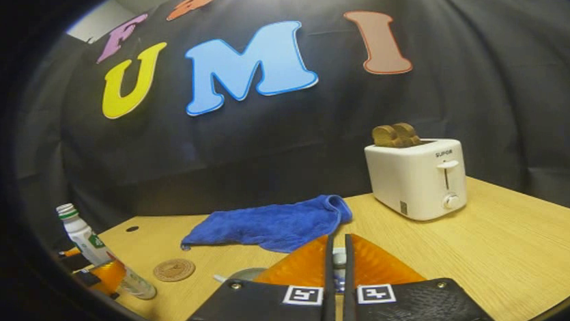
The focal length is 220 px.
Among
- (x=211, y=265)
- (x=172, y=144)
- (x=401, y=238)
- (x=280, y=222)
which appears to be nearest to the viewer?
(x=401, y=238)

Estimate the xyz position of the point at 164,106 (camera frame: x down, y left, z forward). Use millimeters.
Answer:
(-211, 414, 664)

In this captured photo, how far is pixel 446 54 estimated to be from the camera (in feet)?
1.371

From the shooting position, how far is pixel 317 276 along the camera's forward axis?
0.086 meters

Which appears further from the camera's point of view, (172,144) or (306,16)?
(172,144)

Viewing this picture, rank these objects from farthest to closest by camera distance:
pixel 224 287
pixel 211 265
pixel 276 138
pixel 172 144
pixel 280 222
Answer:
1. pixel 172 144
2. pixel 276 138
3. pixel 280 222
4. pixel 211 265
5. pixel 224 287

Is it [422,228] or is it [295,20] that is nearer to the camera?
[422,228]

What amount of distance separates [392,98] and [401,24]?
0.849 ft

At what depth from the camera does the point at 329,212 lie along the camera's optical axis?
1.493 feet

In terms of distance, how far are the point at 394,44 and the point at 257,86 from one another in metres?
0.382

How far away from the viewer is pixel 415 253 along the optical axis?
230 mm

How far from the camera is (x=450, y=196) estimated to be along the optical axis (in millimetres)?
256

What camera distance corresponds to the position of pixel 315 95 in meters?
0.532

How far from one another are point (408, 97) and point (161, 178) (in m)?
0.829

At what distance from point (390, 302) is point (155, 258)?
511 mm

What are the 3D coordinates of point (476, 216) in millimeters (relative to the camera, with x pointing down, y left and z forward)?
(95, -293, 243)

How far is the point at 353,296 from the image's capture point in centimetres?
6.7

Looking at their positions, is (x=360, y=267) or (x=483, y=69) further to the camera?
(x=483, y=69)

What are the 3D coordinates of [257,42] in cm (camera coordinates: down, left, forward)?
(-37.0, 8.7, 54.0)

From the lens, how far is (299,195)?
1.999 feet

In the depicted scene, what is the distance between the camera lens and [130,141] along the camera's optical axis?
2.407 feet

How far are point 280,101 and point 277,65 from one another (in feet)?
0.363

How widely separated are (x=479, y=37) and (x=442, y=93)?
8.91 inches
